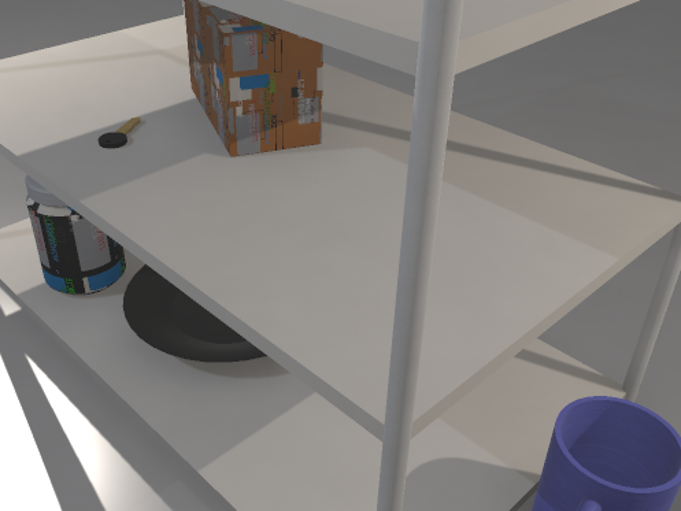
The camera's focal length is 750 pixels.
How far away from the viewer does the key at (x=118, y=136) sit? 50.7 centimeters.
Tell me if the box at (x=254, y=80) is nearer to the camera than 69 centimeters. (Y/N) Y.
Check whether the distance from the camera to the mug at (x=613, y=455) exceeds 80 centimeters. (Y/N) N.
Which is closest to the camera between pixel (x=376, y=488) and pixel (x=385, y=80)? Pixel (x=376, y=488).
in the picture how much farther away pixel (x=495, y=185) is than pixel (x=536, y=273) 7.7 centimeters.
